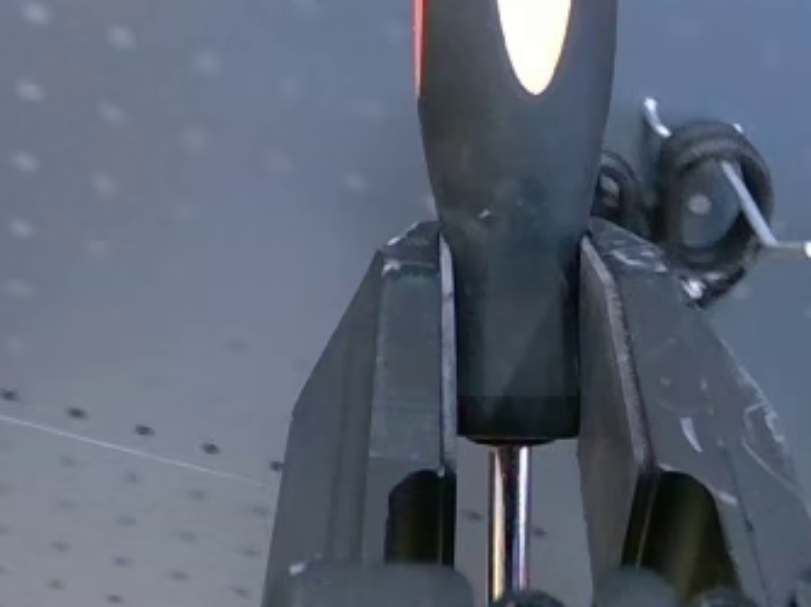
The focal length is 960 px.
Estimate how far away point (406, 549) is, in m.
0.079
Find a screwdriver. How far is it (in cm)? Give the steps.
Position in the image: (508, 83)
Edge pixels: (423, 148), (598, 148)
Apparent size = 598 - 423 = 175 px
Physical size ≈ 2.1 cm
Depth = focal length · physical size / apparent size = 960 · 2.1 / 175 = 11.5 cm
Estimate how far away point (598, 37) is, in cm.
11.2
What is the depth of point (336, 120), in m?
0.272
